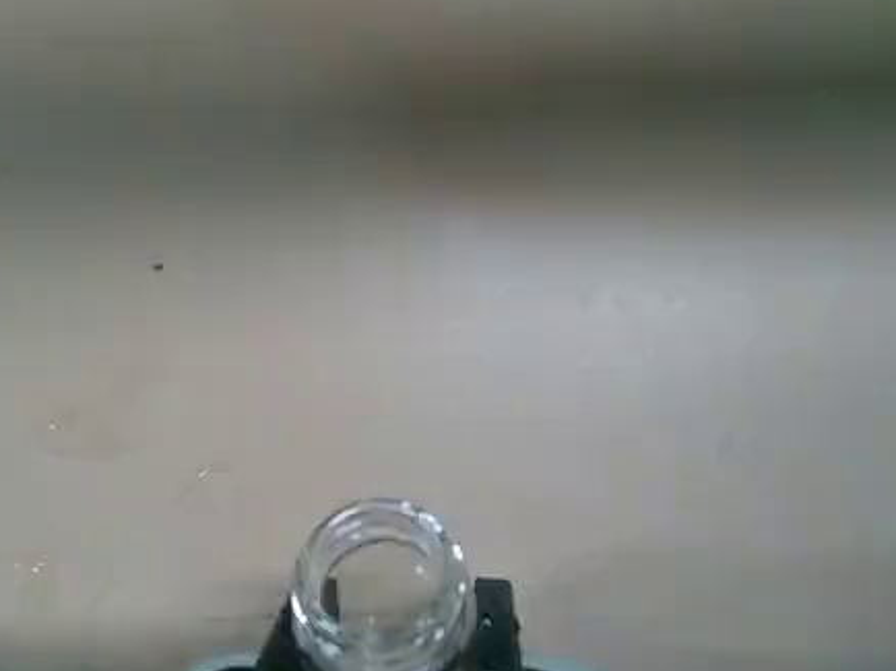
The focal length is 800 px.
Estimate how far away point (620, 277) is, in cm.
24.2
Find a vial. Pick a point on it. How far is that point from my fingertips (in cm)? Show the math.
Where the fingertips would meet: at (405, 620), depth ≈ 15.6 cm
Vial: at (387, 632), depth ≈ 13.0 cm
Forward = object depth − fingertip depth = 13.0 − 15.6 = -2.6 cm
Right of the fingertips ≈ -0.2 cm
Down from the fingertips ≈ -0.6 cm
Total distance = √(forward² + right² + down²) = √((-2.6)² + (-0.2)² + (-0.6)²) = 2.7 cm
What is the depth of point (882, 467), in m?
0.20
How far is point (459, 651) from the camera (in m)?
0.13
